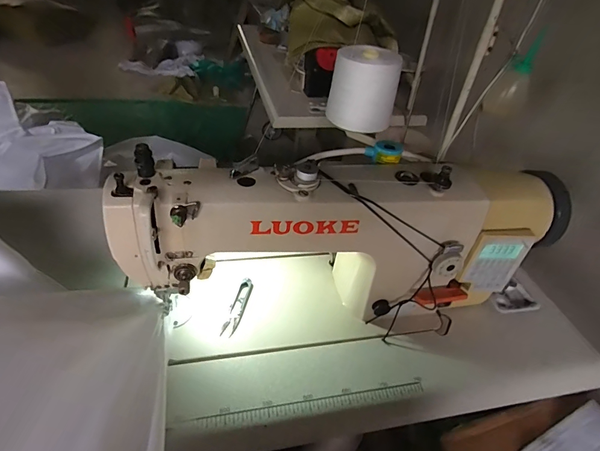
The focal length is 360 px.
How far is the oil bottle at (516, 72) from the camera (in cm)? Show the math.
Edge pixels: (546, 29), (482, 110)
Real size ≈ 19.0 cm
Size in the image = √((546 − 482)² + (110 − 29)²) = 103 px
Distance from the camera = focal length × real size / size in the image = 360 × 19.0 / 103 = 66.4 cm
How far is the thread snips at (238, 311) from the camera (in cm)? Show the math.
Edge pixels: (247, 278), (222, 335)
Real size ≈ 9.2 cm
Size in the image = √((247 − 222)² + (335 − 278)²) = 62 px
Distance from the camera = focal length × real size / size in the image = 360 × 9.2 / 62 = 53.4 cm
